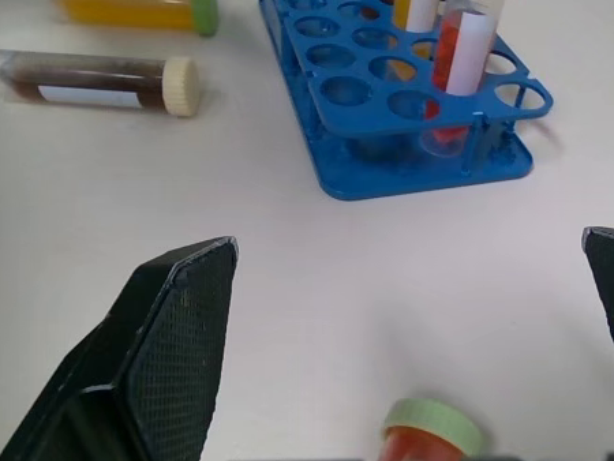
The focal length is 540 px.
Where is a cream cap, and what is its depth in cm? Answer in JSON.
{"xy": [182, 87], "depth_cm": 29.5}
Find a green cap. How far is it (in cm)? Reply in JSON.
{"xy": [205, 10], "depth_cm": 36.6}
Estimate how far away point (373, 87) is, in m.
0.27
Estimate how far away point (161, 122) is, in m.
0.31
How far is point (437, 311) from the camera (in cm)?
24.4
